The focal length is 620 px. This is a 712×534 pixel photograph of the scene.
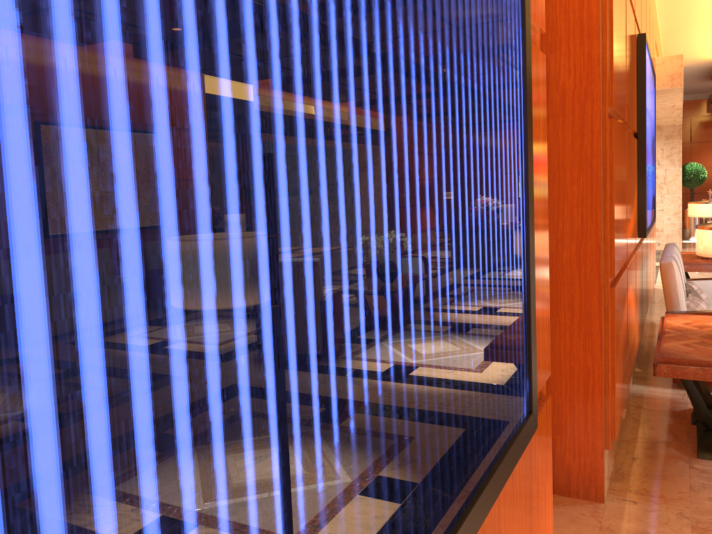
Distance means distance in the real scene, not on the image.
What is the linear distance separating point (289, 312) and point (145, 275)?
123 millimetres

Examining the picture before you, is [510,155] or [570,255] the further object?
[570,255]

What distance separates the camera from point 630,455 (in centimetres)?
348

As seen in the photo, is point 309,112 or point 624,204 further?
point 624,204

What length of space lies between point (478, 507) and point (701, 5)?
35.6 feet

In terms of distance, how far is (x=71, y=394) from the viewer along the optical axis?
25 centimetres

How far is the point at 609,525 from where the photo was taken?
278 centimetres

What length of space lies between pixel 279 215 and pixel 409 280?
0.71 feet

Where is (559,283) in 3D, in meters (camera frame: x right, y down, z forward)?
(0.98, 0.20, 2.98)

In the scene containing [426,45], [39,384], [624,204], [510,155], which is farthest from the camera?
[624,204]

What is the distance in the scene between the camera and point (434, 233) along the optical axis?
2.06 feet

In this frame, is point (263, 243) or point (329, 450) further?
point (329, 450)

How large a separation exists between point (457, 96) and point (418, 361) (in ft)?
0.98

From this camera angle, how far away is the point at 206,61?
0.32 meters

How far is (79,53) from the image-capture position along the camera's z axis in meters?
0.26

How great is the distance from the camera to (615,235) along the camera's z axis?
2.93 meters

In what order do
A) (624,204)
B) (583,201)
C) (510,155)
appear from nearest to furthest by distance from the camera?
(510,155), (583,201), (624,204)

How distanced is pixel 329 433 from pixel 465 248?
0.34m

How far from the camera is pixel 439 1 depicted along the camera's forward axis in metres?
0.64

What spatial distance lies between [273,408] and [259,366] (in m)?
0.03

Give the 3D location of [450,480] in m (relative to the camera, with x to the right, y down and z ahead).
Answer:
(0.10, 0.26, 0.67)

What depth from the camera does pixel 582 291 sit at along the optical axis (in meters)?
2.93

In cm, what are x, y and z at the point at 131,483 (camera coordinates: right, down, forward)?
(-10, 11, 28)
